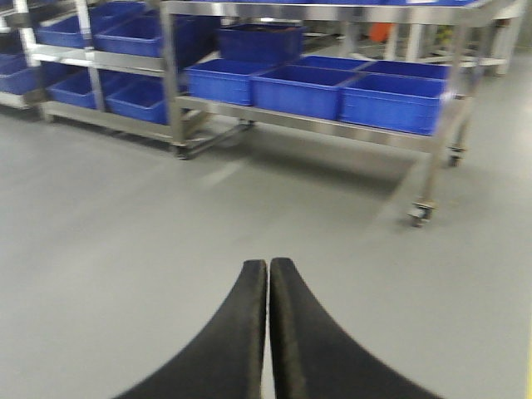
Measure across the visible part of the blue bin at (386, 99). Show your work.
Real size ≈ 42.1 cm
Edges: (343, 92), (439, 108)
Size in pixels = √((439 − 343)² + (108 − 92)²) = 97 px
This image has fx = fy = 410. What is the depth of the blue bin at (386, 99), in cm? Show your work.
Depth = focal length × real size / size in pixels = 410 × 42.1 / 97 = 177.9 cm
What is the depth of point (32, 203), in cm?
204.8
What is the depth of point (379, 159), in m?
2.493
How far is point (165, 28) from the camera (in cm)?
225.9
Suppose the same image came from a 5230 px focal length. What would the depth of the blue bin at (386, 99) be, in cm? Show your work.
Depth = focal length × real size / size in pixels = 5230 × 42.1 / 97 = 2269.9 cm
